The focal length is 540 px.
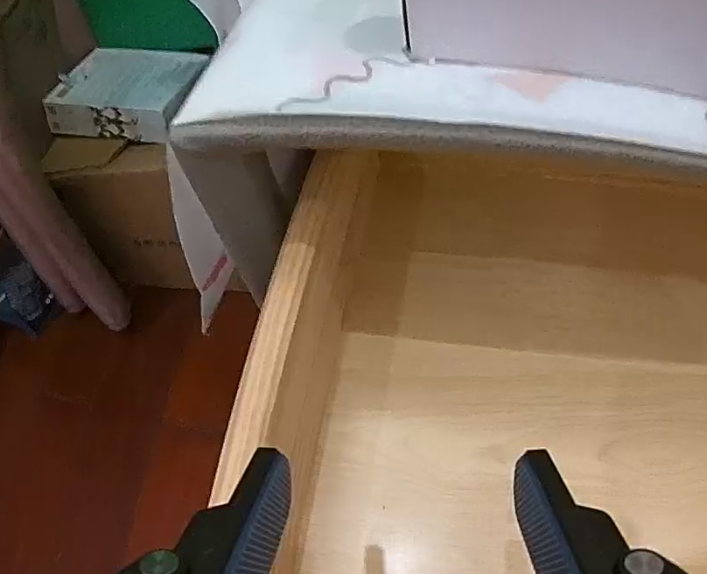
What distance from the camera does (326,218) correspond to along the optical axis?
232 millimetres

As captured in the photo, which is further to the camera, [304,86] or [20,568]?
[20,568]

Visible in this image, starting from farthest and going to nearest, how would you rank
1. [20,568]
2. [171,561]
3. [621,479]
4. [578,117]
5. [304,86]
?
[20,568] → [621,479] → [304,86] → [578,117] → [171,561]

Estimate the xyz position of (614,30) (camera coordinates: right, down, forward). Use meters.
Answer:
(0.080, -0.082, 0.141)

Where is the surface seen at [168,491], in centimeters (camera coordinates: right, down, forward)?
(-21.3, 22.7, 55.1)

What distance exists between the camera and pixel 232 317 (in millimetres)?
661

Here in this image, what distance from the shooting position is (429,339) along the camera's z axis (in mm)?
264

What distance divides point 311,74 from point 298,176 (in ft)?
0.25

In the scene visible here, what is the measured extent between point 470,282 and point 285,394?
0.13 m

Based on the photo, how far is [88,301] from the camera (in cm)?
59.2

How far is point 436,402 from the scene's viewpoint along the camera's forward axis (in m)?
0.25

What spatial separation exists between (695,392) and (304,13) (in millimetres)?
255

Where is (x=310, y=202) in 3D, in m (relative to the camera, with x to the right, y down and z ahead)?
(-0.019, -0.037, 0.231)

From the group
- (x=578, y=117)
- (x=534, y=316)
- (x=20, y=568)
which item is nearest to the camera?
(x=578, y=117)

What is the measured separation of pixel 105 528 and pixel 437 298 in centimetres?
50.5

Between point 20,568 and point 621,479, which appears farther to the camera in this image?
point 20,568

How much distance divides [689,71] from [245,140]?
0.15 meters

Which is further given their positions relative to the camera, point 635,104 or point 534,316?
point 534,316

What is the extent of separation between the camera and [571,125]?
0.482ft

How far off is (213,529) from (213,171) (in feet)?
0.47

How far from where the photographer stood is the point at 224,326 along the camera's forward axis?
25.82 inches

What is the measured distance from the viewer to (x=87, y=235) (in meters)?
0.61

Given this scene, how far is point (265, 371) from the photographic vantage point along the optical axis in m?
0.19
